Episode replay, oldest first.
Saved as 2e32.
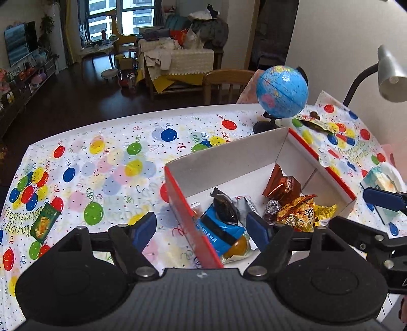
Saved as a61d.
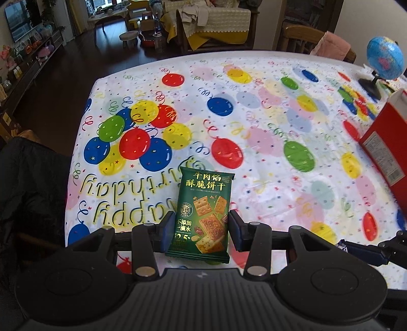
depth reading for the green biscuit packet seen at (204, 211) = 150 mm
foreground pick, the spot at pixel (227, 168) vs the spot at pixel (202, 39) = The spot at pixel (227, 168)
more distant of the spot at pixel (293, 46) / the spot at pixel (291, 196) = The spot at pixel (293, 46)
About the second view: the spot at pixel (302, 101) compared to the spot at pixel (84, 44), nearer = The spot at pixel (302, 101)
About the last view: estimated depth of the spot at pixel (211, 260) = 134 mm
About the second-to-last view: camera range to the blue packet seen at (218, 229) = 274 mm
